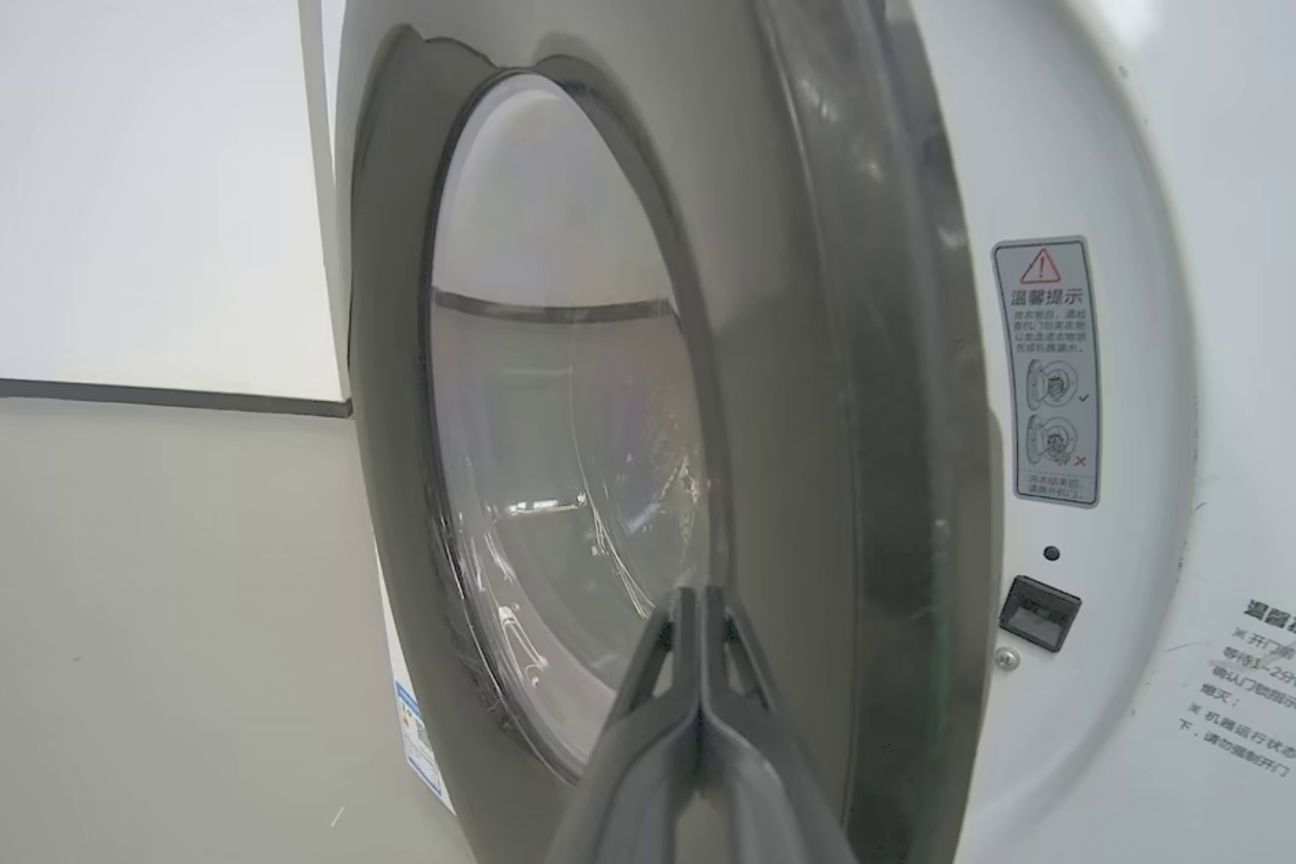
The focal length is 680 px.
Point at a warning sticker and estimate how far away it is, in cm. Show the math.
Pixel: (1042, 267)
Opposite edges: (1040, 242), (1064, 503)
Apparent span = sqrt((1064 - 1040)^2 + (503 - 242)^2) = 262 px
Real span ≈ 8.2 cm
Distance = focal length * real span / apparent span = 680 * 8.2 / 262 = 21.3 cm
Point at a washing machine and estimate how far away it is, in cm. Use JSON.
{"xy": [1190, 461], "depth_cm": 18.6}
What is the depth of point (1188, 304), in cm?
17.3
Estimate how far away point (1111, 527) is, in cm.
20.8
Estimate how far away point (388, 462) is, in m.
0.451
